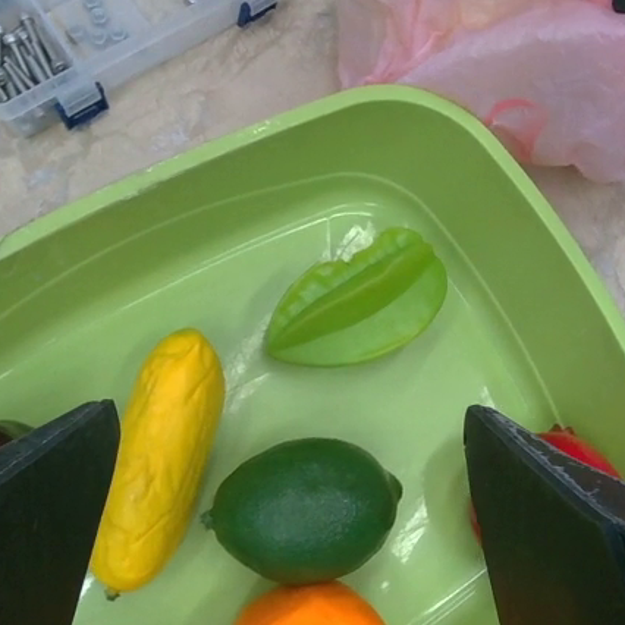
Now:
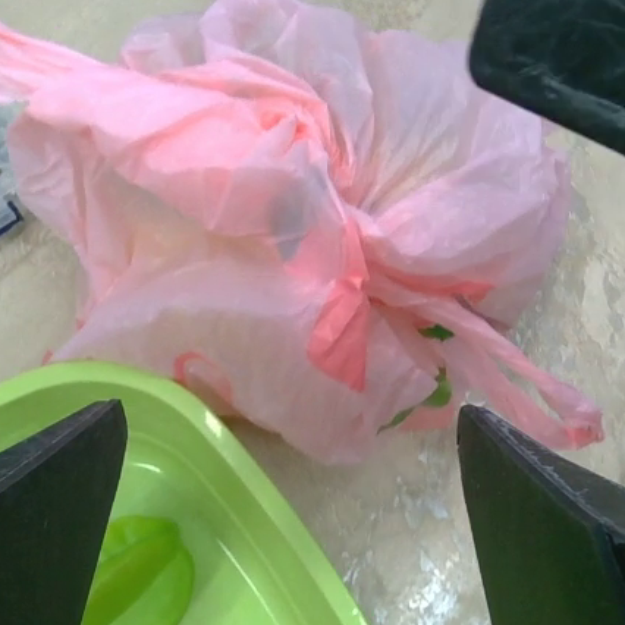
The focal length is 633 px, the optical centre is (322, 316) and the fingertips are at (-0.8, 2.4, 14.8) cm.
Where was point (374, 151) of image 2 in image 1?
out of view
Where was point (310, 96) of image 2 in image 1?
out of view
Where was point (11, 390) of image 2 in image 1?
[329, 105]
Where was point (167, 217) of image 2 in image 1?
out of view
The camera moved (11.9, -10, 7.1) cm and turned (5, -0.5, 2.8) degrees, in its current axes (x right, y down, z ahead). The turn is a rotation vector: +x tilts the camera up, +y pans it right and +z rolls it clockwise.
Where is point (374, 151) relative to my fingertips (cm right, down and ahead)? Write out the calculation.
Match in image 1: out of view, so can't triangulate
Estimated depth ≈ 20.7 cm
Right of the camera = (x - centre x) * depth / focal length = (374 - 322) * 20.7 / 633 = 1.7 cm
Down from the camera = (y - centre y) * depth / focal length = (151 - 316) * 20.7 / 633 = -5.4 cm
Offset = (right, down, depth) - fingertips = (1.7, -5.4, 20.7) - (-0.8, 2.4, 14.8) = (2.5, -7.8, 5.9) cm
Between the fingers? no
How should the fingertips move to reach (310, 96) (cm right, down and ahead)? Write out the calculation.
Match in image 1: out of view, so can't triangulate
Estimated depth ≈ 19.2 cm
Right of the camera = (x - centre x) * depth / focal length = (310 - 322) * 19.2 / 633 = -0.4 cm
Down from the camera = (y - centre y) * depth / focal length = (96 - 316) * 19.2 / 633 = -6.7 cm
Offset = (right, down, depth) - fingertips = (-0.4, -6.7, 19.2) - (-0.8, 2.4, 14.8) = (0.4, -9.1, 4.4) cm
Between the fingers? no
